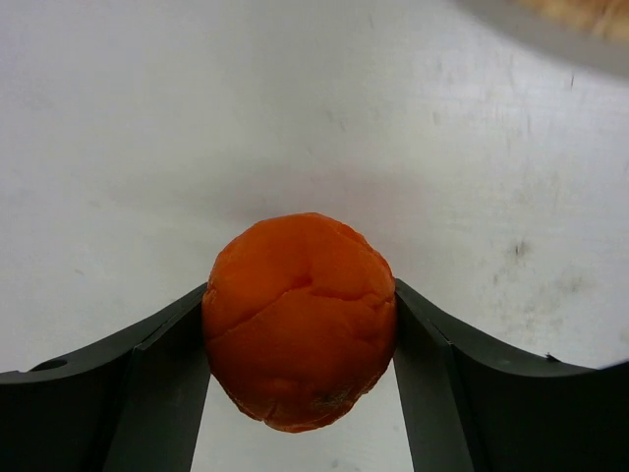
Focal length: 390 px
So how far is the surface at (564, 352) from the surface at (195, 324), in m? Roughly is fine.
About 0.19 m apart.
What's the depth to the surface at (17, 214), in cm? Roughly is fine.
25 cm, roughly.
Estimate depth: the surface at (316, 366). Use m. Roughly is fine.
Its depth is about 0.10 m.
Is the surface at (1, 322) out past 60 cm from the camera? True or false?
false
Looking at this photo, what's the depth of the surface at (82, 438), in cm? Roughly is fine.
Looks like 6 cm.
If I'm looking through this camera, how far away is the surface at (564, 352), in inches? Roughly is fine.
Roughly 8 in.
